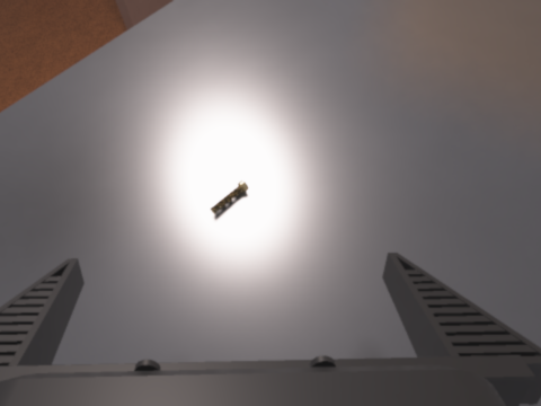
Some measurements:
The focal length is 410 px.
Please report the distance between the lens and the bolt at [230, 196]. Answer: About 203 mm
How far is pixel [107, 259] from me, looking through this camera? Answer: About 192 mm
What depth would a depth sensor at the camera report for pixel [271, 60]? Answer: About 274 mm
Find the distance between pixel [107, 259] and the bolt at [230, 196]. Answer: About 67 mm
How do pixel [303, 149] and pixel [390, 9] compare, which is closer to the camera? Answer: Pixel [303, 149]
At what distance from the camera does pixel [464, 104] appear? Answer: About 232 mm
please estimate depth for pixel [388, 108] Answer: About 236 mm
